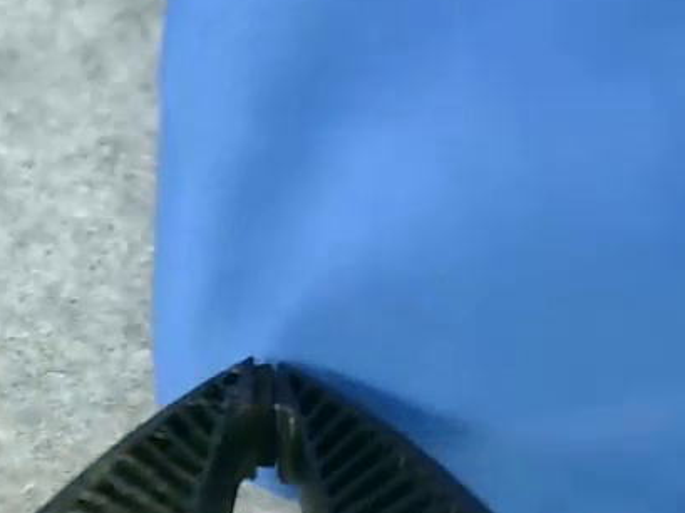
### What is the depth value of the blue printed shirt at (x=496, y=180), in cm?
12.7 centimetres.

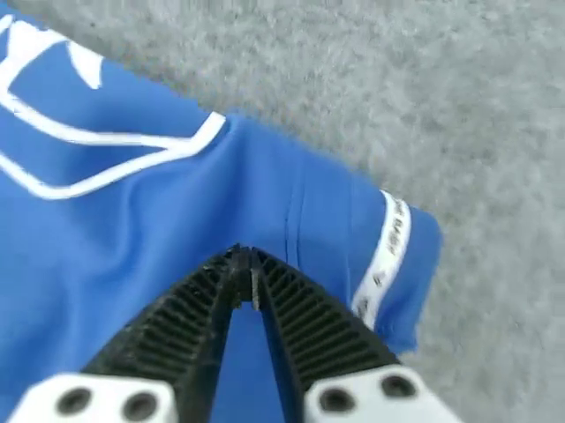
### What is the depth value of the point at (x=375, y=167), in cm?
17.8 centimetres.

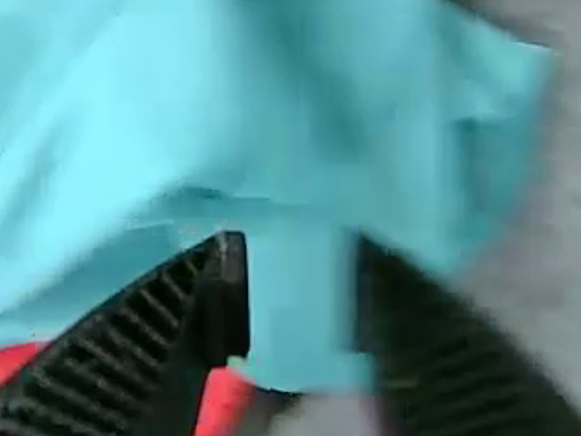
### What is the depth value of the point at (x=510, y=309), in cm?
26.1 centimetres.

